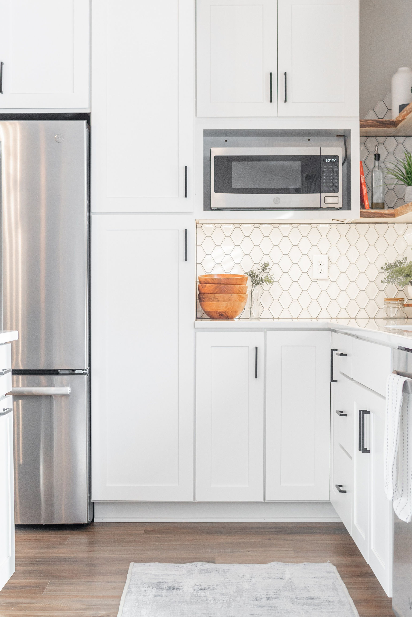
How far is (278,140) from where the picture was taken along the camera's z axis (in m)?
3.01

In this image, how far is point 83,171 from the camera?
8.45 ft

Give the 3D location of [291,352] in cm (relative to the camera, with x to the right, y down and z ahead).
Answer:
(39, 20, 269)

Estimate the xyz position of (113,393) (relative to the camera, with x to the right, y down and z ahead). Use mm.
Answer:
(-417, 384, 2637)

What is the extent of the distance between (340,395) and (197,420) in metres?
0.64

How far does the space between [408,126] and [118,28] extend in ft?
4.98

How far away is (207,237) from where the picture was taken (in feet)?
10.5

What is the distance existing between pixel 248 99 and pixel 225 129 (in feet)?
0.58

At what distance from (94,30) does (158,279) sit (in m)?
1.17

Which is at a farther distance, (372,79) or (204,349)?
(372,79)

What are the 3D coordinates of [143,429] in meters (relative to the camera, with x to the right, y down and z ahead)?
(-0.28, 0.55, 2.64)

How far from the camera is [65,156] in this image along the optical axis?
2569 mm

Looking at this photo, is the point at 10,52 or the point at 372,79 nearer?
the point at 10,52

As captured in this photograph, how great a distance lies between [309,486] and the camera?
268 centimetres

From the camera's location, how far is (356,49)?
2.82 meters

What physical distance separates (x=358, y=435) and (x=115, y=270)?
4.14 feet

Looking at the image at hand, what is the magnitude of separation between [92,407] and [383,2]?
2.66 metres

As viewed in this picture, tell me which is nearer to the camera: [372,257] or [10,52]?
[10,52]

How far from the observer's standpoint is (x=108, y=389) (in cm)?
264

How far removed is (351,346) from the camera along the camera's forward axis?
2302 millimetres

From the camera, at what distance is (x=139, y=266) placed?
265 centimetres
